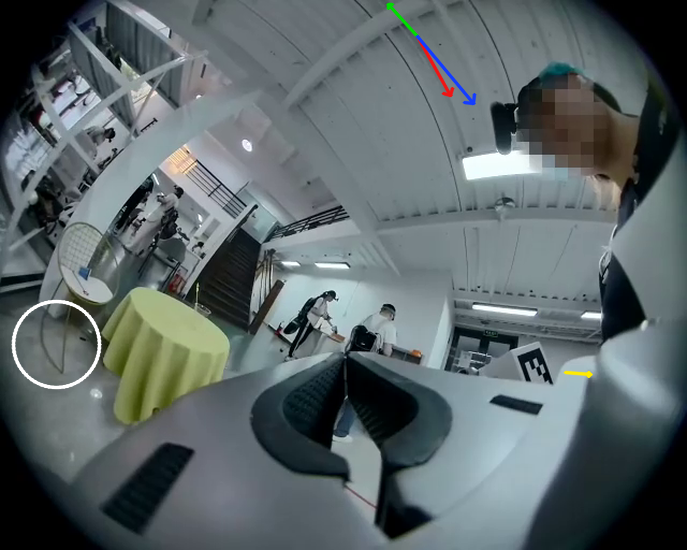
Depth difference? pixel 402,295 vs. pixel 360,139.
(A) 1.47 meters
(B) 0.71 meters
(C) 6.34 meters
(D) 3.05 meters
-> (A)
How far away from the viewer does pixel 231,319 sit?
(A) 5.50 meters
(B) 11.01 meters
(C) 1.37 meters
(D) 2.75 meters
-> (D)
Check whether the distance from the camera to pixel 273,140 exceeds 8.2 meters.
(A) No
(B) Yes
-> (A)
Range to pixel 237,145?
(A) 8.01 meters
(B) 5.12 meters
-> (B)
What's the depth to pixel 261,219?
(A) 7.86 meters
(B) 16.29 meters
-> (A)
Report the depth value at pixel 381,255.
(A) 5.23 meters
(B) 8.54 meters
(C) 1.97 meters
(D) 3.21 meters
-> (D)
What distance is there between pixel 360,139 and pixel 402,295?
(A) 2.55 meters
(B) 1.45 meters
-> (A)
